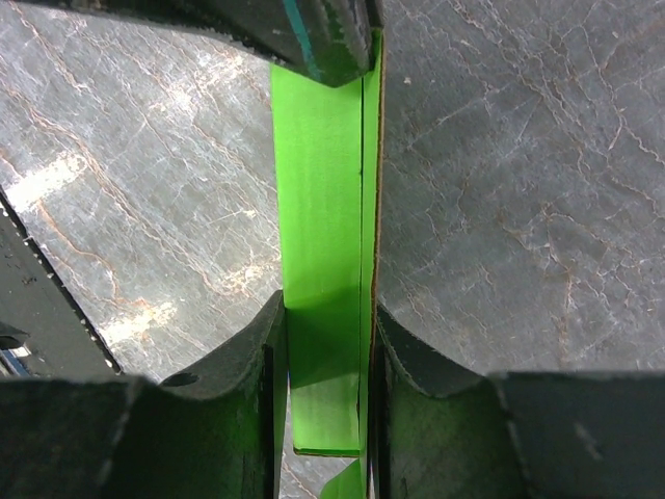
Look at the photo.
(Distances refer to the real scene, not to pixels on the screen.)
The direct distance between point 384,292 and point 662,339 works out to 14 cm.
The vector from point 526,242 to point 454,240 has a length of 3 cm.
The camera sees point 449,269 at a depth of 20 cm.
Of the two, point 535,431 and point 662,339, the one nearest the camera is point 535,431.
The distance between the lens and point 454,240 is 20 cm.
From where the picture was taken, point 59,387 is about 3 cm away.
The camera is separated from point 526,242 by 19 cm.
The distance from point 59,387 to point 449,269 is 19 cm.
